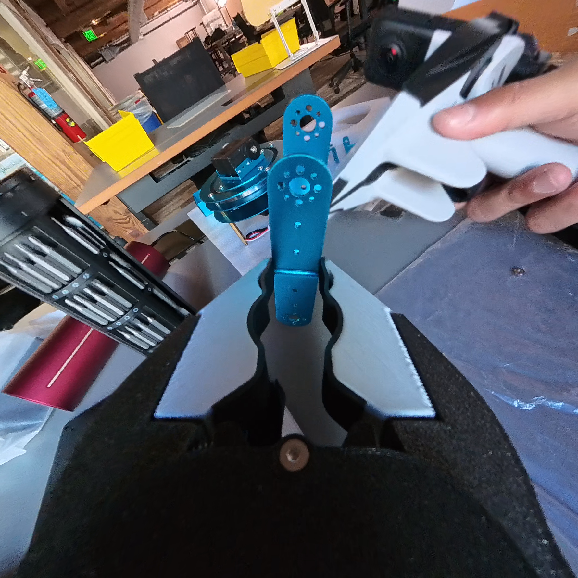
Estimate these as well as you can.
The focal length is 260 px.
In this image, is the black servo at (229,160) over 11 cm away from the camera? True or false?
true
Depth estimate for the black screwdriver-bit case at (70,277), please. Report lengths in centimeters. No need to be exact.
16
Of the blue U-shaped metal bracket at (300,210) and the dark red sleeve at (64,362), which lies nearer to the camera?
blue U-shaped metal bracket
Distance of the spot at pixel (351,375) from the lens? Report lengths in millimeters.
72
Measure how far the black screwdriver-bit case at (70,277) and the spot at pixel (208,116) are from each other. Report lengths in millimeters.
1168
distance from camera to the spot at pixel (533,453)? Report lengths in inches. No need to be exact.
5
